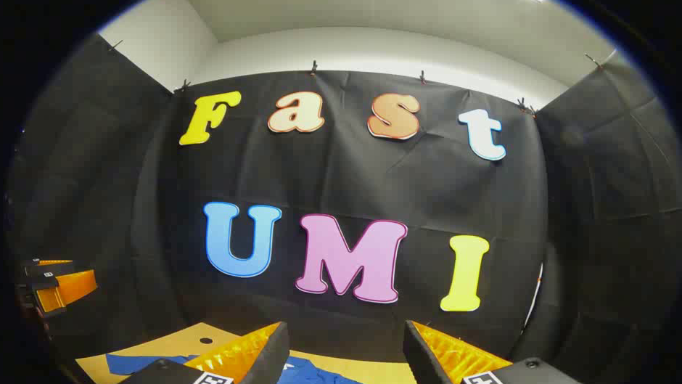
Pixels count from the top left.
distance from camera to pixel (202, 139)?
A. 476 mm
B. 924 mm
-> B
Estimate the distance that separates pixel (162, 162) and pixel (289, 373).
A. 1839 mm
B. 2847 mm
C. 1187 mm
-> C
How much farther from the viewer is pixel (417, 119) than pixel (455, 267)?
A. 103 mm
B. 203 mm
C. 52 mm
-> B
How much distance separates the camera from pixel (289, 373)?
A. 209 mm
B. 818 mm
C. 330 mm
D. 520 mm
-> D
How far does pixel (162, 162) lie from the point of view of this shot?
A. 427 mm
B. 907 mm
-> B
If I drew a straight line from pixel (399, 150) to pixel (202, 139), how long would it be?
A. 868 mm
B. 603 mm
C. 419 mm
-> A
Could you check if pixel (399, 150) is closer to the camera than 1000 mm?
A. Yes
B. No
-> A
